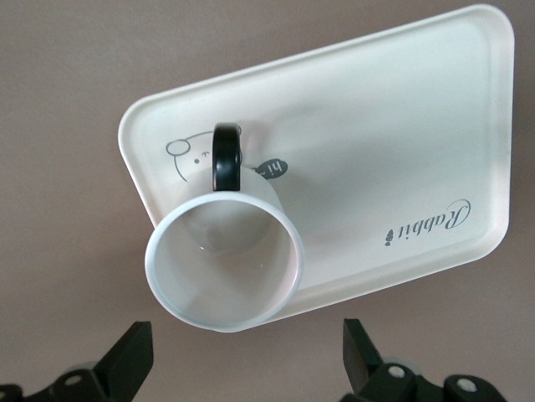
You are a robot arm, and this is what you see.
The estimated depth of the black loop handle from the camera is nineteen centimetres.
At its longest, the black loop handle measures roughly four centimetres.
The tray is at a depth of twenty-six centimetres.
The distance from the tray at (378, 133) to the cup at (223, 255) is seventeen centimetres.
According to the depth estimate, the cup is twenty-eight centimetres from the camera.
